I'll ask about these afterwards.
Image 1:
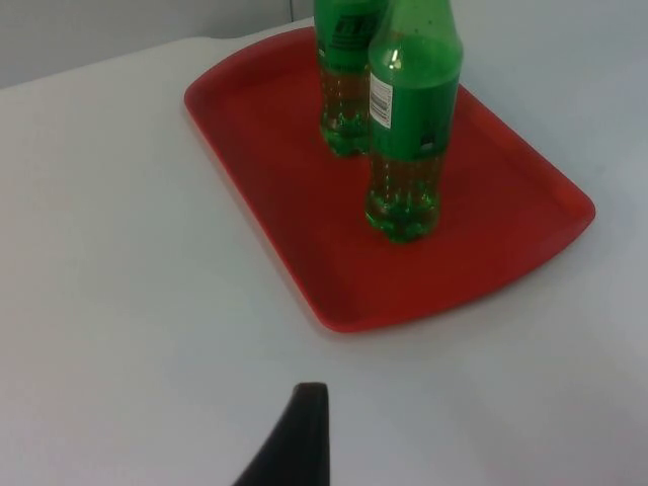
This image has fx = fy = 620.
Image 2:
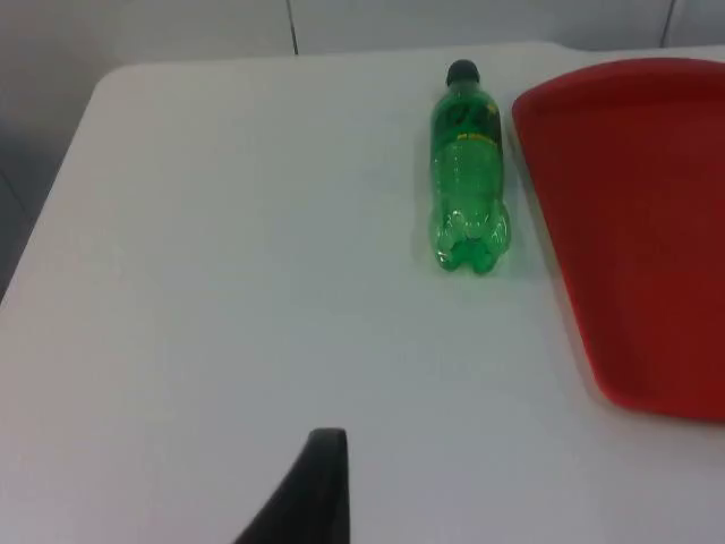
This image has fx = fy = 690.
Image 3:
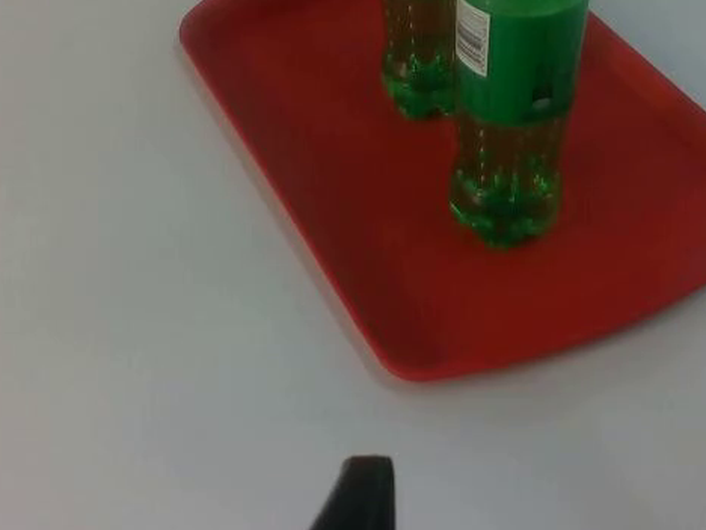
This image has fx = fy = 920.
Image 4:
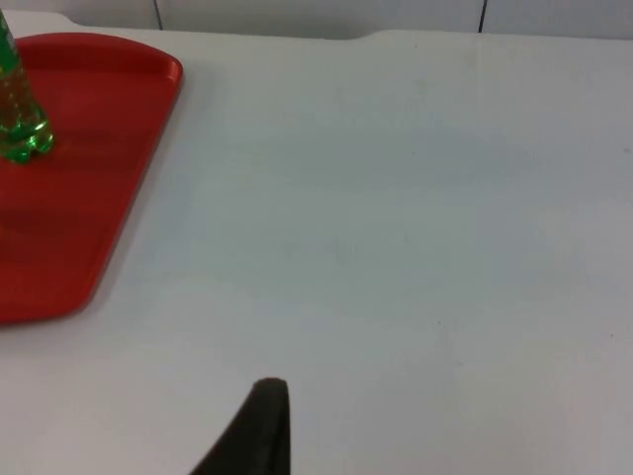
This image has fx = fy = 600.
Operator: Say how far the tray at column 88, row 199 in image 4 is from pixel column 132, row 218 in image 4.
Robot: Approx. 4.9cm.
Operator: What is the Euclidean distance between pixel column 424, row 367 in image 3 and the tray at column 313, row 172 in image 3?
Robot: Approx. 16.1cm.
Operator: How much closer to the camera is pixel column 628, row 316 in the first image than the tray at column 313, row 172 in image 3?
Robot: 9.4cm.
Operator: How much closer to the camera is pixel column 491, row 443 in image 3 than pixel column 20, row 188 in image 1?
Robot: 13.5cm.
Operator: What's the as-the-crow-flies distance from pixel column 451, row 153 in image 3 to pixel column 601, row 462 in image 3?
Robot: Approx. 21.7cm.
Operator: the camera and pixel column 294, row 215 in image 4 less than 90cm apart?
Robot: Yes.
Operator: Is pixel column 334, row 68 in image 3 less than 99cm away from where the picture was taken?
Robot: Yes.
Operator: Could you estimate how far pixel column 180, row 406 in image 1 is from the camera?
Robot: Approx. 42.7cm.
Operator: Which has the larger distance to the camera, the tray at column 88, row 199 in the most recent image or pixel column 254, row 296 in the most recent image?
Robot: The tray at column 88, row 199 in the most recent image.
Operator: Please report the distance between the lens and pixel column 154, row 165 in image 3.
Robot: Approx. 57.4cm.
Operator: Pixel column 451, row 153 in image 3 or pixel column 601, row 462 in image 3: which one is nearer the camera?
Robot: Pixel column 601, row 462 in image 3.
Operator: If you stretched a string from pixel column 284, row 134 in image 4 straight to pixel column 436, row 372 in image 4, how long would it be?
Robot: Approx. 29.7cm.
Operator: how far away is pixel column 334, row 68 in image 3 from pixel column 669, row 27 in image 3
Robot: Approx. 23.3cm.
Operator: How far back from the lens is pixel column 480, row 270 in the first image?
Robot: Approx. 49.0cm.
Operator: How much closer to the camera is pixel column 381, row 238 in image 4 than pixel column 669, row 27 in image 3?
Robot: 12.0cm.
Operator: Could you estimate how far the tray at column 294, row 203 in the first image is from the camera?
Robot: Approx. 54.8cm.
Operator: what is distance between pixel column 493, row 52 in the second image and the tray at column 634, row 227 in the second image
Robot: Approx. 28.2cm.
